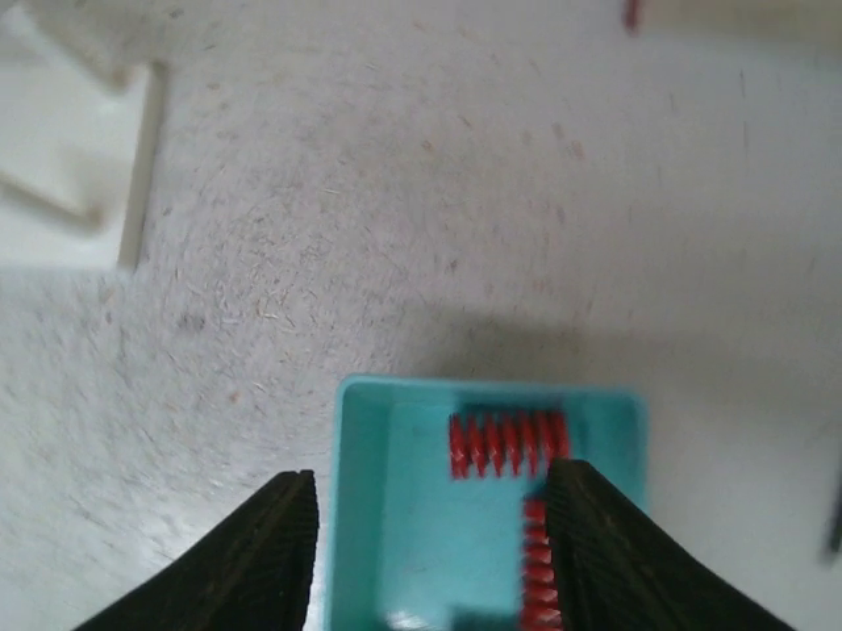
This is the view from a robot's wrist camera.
Question: Does the TCP fall short of the large spring @ x=533, y=439 after 200 mm along its heading? Write 1 for yes and 0 for no.
Answer: 0

Question: Where do I need to move, side to side and up and down, to be pointing at the white base plate @ x=76, y=145?
Answer: 199 mm to the left and 28 mm up in the gripper frame.

Question: Alignment to the teal tray @ x=425, y=544, two components please: lateral and vertical.
Answer: Jog 1 mm to the right and 129 mm down.

Question: Gripper pointing at the large spring @ x=533, y=439 with under 40 mm of offset from its axis? Write 1 for yes and 0 for no.
Answer: 0

Question: Robot self-check: advance 100 mm in gripper direction; still short of the white base plate @ x=76, y=145? Write 1 for yes and 0 for no.
Answer: 1

